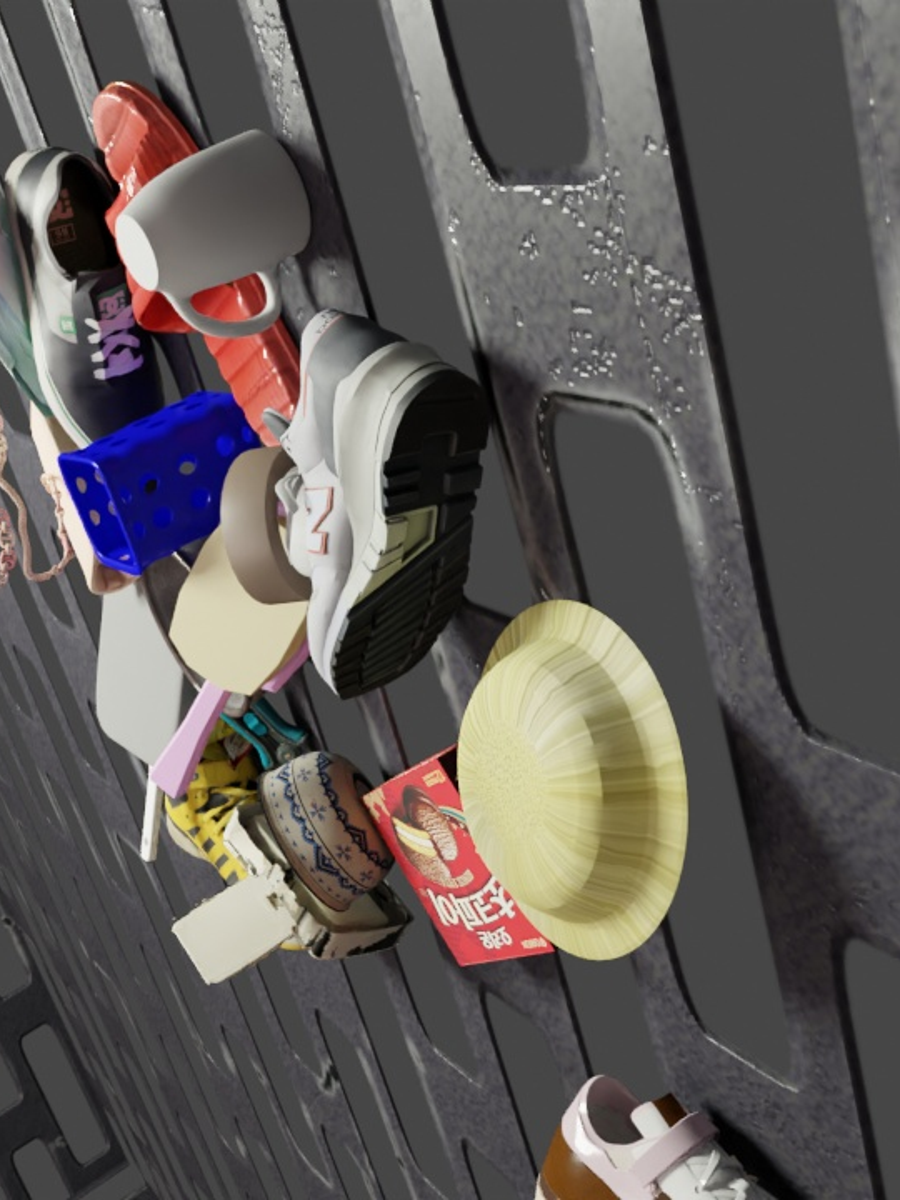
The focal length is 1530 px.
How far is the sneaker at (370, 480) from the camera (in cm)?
84.8
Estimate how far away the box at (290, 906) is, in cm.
116.5
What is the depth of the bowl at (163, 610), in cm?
112.1
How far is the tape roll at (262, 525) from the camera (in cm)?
90.6
